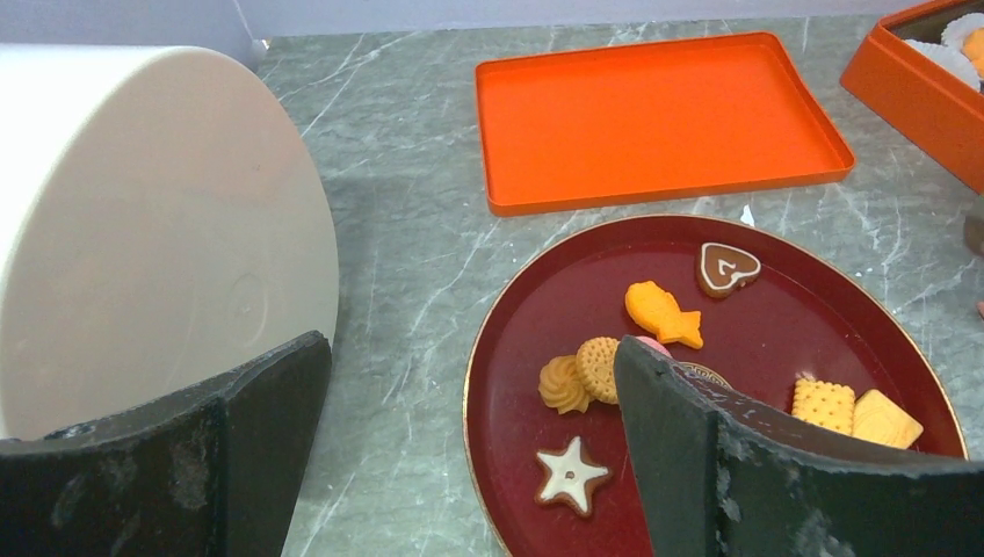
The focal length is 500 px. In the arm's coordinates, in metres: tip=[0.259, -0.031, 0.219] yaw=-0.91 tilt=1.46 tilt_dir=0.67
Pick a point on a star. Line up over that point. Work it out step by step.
Star: pixel (572, 480)
Spot straight below the gripper: (497, 481)
Offset right in the picture ≈ 0.047 m
Offset up in the picture ≈ -0.002 m
Picture right, in the arm's axes = (cos(yaw), sin(yaw)) = (cos(-0.91), sin(-0.91)) = (0.614, -0.790)
Picture up, in the arm's axes = (-sin(yaw), cos(yaw)) = (0.790, 0.614)
Move = offset right × picture right + offset up × picture up = 0.047 × (0.614, -0.790) + (-0.002) × (0.790, 0.614) = (0.027, -0.038) m
Target = tip + move = (0.259, -0.031) + (0.027, -0.038) = (0.286, -0.069) m
Length of the move = √(0.027² + (-0.038)²) = 0.047 m
Lined up already (within 0.02 m)? 0.047 ≥ 0.02, so no
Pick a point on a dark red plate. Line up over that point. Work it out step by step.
Dark red plate: pixel (801, 324)
Spot straight below the gripper: (497, 481)
Offset right in the picture ≈ 0.222 m
Offset up in the picture ≈ 0.107 m
Picture right, in the arm's axes = (cos(yaw), sin(yaw)) = (cos(-0.91), sin(-0.91)) = (0.614, -0.790)
Picture up, in the arm's axes = (-sin(yaw), cos(yaw)) = (0.790, 0.614)
Move = offset right × picture right + offset up × picture up = 0.222 × (0.614, -0.790) + 0.107 × (0.790, 0.614) = (0.221, -0.110) m
Target = tip + move = (0.259, -0.031) + (0.221, -0.110) = (0.480, -0.141) m
Length of the move = √(0.221² + (-0.110)²) = 0.247 m
Lined up already (within 0.02 m)? 0.247 ≥ 0.02, so no
